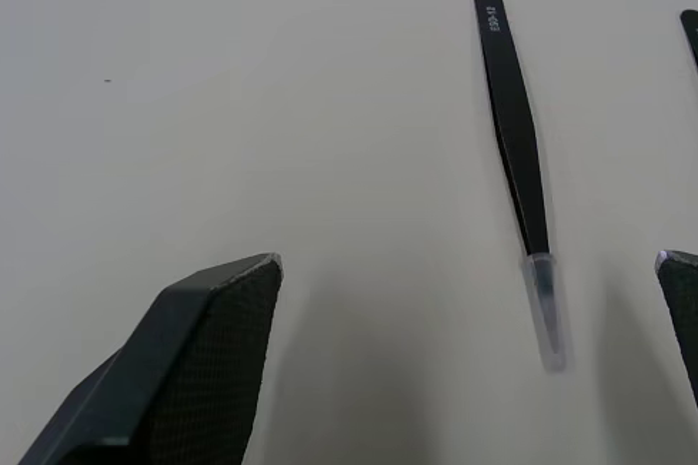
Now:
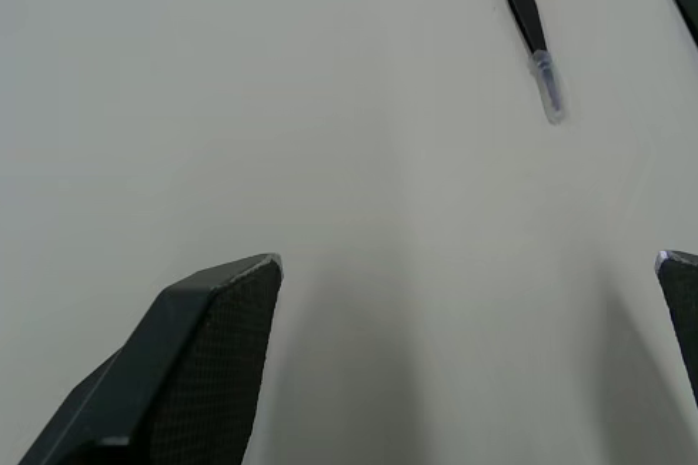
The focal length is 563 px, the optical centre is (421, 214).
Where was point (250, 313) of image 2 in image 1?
on the gripper
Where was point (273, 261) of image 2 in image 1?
on the gripper
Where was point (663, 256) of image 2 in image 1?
on the gripper
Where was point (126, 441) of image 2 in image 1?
on the gripper
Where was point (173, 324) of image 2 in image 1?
on the gripper
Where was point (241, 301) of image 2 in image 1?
on the gripper
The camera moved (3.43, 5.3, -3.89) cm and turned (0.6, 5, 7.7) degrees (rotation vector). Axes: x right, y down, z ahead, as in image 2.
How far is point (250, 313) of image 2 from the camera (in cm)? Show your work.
Same point in image 1: it moves with the camera, so can't triangulate
Depth ≈ 8.6 cm
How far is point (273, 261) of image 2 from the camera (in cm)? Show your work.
Same point in image 1: it moves with the camera, so can't triangulate
Depth ≈ 9.4 cm
